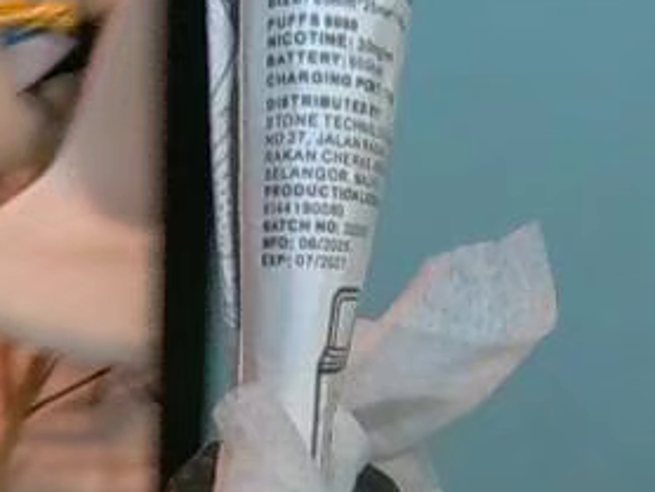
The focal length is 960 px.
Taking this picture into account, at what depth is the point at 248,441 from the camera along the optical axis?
0.251ft

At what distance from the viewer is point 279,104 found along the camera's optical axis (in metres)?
0.09

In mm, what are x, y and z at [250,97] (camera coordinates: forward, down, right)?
(92, -14, -7)

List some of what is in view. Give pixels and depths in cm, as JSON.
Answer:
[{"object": "white wrapper", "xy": [321, 60], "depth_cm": 9.1}]

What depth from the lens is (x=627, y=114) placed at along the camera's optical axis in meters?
0.43

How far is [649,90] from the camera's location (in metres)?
0.43

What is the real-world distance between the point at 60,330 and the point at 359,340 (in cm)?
89.4

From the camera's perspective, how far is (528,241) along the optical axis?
4.24 inches

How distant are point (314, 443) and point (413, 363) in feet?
0.06

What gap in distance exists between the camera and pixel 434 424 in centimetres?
9.7

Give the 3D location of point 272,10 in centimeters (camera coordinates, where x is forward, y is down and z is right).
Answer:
(9.2, -2.2, -0.5)

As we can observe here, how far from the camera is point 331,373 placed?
0.09 metres

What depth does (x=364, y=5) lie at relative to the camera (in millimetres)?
93

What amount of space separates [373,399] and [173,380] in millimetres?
401
